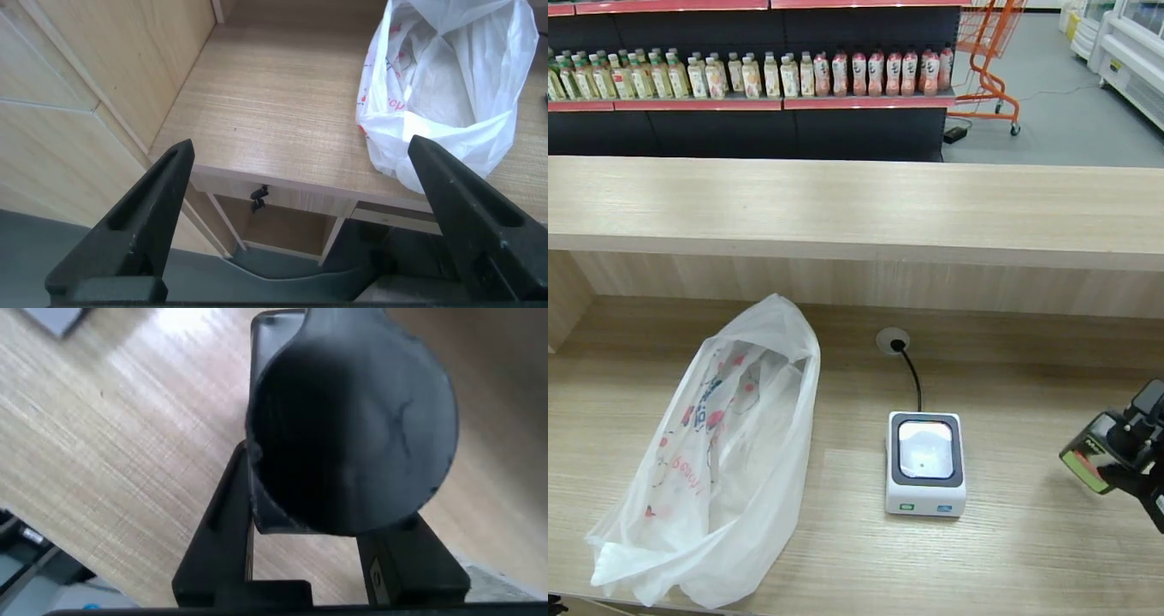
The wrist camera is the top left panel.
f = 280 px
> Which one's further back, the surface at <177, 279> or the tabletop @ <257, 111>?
the surface at <177, 279>
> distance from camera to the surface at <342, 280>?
94 cm
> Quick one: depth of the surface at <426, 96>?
43 cm
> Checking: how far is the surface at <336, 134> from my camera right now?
41 cm
